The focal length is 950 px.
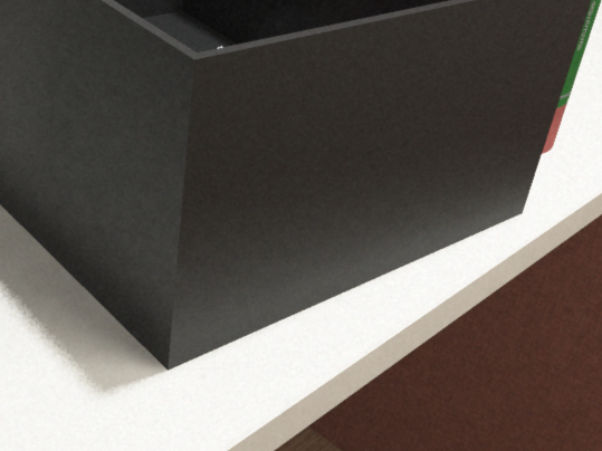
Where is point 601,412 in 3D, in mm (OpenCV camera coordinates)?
(414, 258, 1319)

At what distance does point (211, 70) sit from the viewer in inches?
15.63

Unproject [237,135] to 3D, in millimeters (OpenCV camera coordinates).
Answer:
(-29, -40, 427)

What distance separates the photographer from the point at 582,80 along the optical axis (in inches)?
34.84

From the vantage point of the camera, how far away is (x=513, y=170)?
2.043ft

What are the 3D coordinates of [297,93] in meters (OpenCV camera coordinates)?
(-0.002, -0.061, 0.441)

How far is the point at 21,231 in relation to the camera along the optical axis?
0.561 meters

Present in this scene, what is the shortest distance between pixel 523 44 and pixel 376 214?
131 mm

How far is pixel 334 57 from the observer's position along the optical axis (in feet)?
1.464

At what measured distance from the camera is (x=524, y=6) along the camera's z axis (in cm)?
53.4

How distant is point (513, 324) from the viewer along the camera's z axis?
1.368 meters

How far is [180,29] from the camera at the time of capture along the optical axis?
2.782 feet

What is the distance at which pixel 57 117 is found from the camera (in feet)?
1.614
